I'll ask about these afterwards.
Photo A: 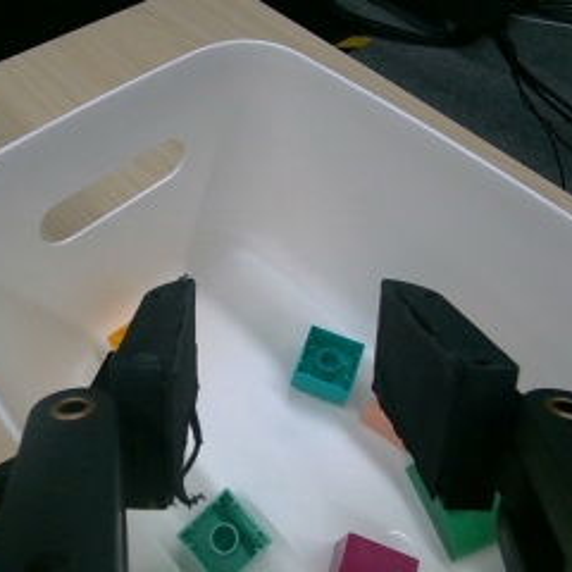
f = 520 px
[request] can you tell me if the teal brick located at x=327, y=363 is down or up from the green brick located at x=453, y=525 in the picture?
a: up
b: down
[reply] a
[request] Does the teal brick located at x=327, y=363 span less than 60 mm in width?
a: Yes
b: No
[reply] a
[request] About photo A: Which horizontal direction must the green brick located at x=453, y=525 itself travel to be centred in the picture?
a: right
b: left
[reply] b
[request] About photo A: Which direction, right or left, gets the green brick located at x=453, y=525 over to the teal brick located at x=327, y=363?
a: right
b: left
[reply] b
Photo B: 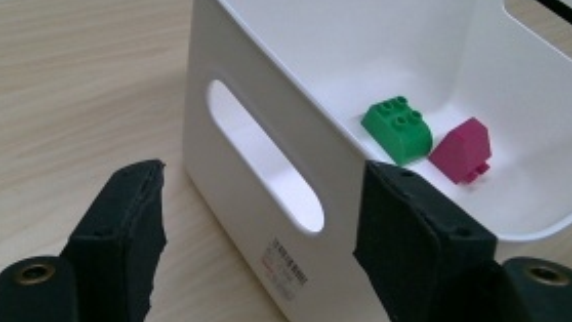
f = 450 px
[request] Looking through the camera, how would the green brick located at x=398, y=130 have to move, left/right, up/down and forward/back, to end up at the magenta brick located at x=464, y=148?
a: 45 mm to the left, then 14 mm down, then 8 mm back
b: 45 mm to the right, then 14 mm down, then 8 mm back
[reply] b
